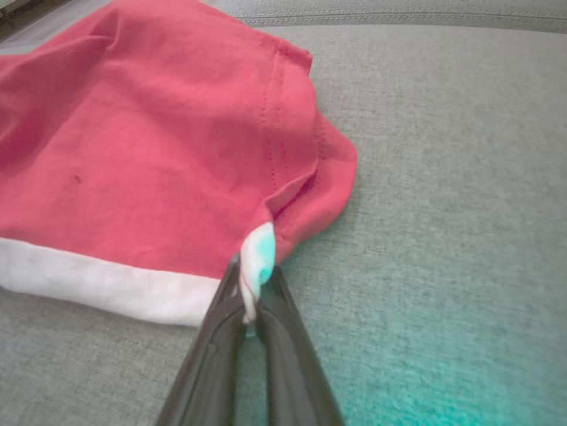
distance from camera to the spot at pixel <217, 68>? Report lengths in centimetres. No need to be exact. Reply in plain English. It's roughly 12 centimetres from the lens.
What distance is the spot at pixel <550, 46> from the camera at? Report lengths in centimetres. No need to be exact. Reply in plain English. Its depth is about 20 centimetres.
What's the distance from my viewpoint to the spot at pixel <109, 251>? Report lengths in centimetres. No need to be exact. Reply in plain English. 9 centimetres from the camera.
How far is the spot at pixel <310, 200> from where the picture was taken? Report lengths in centimetres. No need to be exact. Reply in plain English. Maybe 11 centimetres.
Looking at this photo, would you say the spot at pixel <352, 278> is nearer to the camera than the spot at pixel <410, 111>? Yes.
Using depth, how far is the spot at pixel <433, 341> from the spot at pixel <352, 278>? Report lengths in centimetres. No need to be exact. Reply in plain English. Roughly 3 centimetres.
The spot at pixel <433, 341> closer than 5 centimetres to the lens? No.
